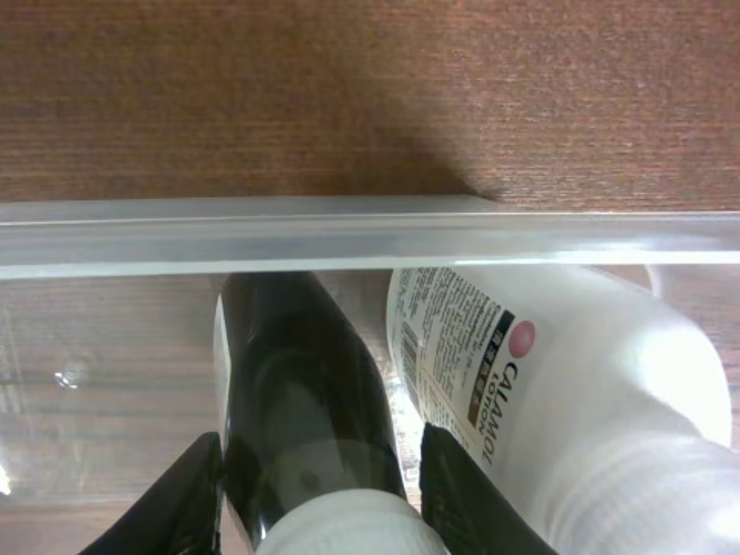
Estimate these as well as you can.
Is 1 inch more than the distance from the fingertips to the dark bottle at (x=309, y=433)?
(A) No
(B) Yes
B
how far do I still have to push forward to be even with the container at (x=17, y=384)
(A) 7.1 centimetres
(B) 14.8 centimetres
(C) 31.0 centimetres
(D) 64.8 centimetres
A
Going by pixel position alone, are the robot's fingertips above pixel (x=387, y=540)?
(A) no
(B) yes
B
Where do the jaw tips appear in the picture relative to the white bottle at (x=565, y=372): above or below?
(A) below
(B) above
A
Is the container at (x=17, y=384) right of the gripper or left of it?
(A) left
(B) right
A
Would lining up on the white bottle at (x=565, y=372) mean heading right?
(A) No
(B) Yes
B
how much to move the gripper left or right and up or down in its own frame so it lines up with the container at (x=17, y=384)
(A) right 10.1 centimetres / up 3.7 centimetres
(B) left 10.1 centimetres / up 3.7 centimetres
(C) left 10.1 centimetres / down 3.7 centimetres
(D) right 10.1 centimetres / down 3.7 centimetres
C
